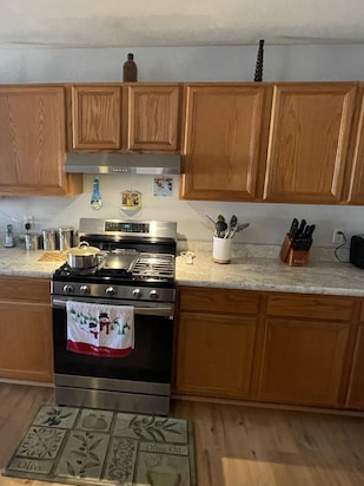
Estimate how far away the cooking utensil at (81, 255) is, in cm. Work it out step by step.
Edges: (66, 255), (99, 255)
Actual size ≈ 21.5 cm
Size in pixels = 99 - 66 = 33 px
Focal length ≈ 330 px
Distance from the camera = focal length · actual size / size in pixels = 330 · 21.5 / 33 = 215.0 cm
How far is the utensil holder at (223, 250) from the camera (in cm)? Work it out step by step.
Edges: (222, 237), (222, 264)
Actual size ≈ 19.1 cm
Size in pixels = 264 - 237 = 27 px
Distance from the camera = focal length · actual size / size in pixels = 330 · 19.1 / 27 = 233.4 cm
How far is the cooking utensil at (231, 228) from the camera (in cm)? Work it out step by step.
Edges: (234, 214), (230, 237)
Actual size ≈ 17.0 cm
Size in pixels = √((234 - 230)² + (237 - 214)²) = 23 px
Distance from the camera = focal length · actual size / size in pixels = 330 · 17.0 / 23 = 243.9 cm
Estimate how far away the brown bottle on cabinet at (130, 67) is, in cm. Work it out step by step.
Edges: (130, 53), (130, 82)
Actual size ≈ 20.1 cm
Size in pixels = 82 - 53 = 29 px
Distance from the camera = focal length · actual size / size in pixels = 330 · 20.1 / 29 = 228.7 cm
